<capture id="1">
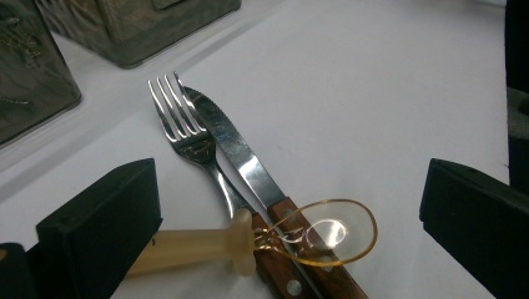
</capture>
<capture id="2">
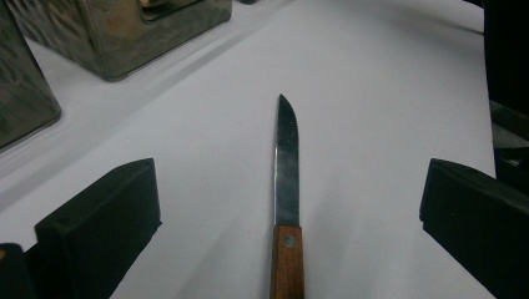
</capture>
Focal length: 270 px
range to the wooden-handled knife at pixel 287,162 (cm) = 16.5
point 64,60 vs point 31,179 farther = point 64,60
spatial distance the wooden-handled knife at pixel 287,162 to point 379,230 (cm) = 6.4
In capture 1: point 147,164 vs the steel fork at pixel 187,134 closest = point 147,164
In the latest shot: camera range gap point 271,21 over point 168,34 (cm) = 7.8
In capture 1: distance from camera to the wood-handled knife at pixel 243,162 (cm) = 15.2
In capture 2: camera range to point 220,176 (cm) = 15.4
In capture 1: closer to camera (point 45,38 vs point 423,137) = point 45,38
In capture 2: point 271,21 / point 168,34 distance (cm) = 12.3
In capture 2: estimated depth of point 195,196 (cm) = 14.4
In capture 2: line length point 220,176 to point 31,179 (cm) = 9.4
